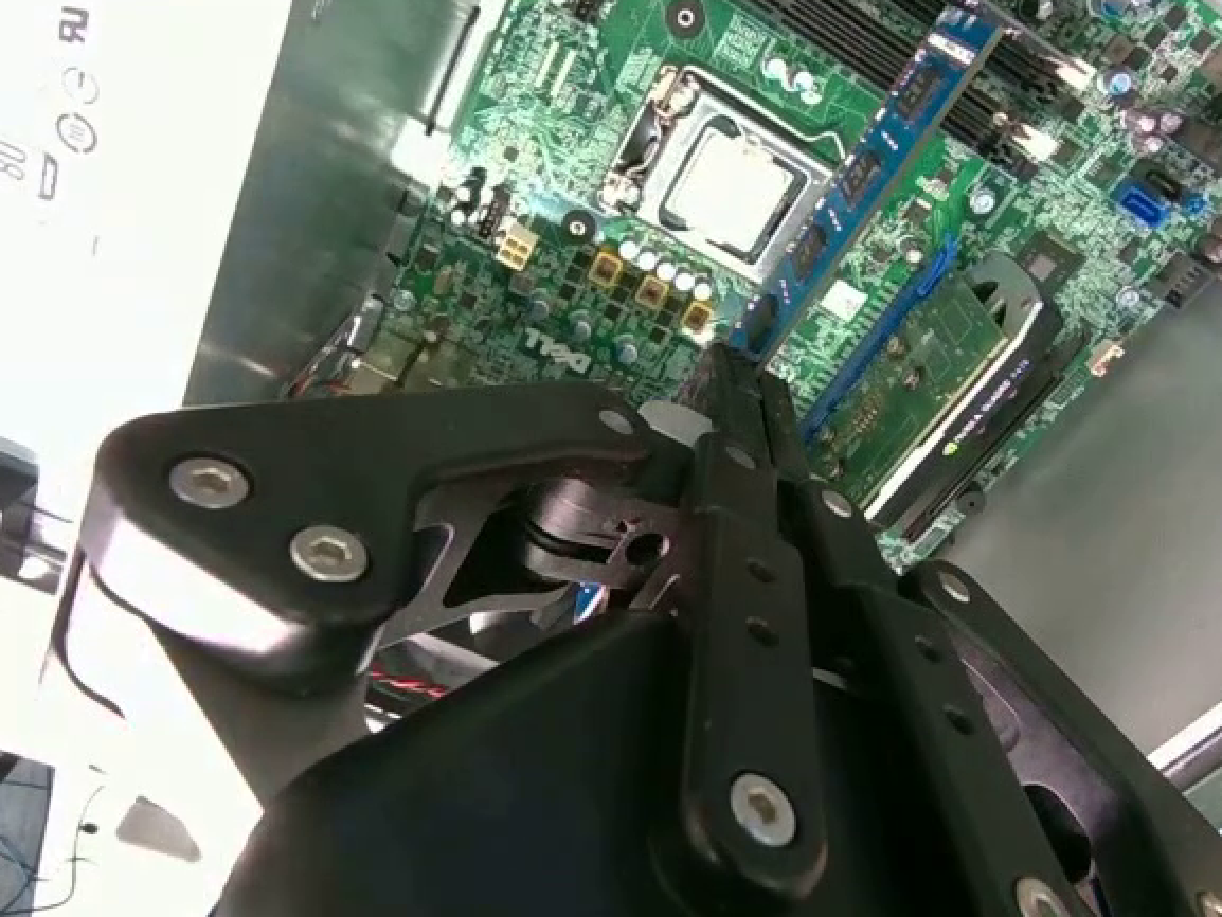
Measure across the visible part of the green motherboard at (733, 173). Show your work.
True size ≈ 25.3 cm
Edges: (466, 91), (1168, 306)
Size in pixels = √((1168 - 466)² + (306 - 91)²) = 734 px
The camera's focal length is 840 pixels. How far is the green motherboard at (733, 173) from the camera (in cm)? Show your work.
Depth = focal length × true size / size in pixels = 840 × 25.3 / 734 = 29.0 cm
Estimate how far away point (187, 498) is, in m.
0.073
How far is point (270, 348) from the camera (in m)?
0.217
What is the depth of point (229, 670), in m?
0.073
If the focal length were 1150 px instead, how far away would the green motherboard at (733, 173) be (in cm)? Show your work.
Depth = focal length × true size / size in pixels = 1150 × 25.3 / 734 = 39.6 cm
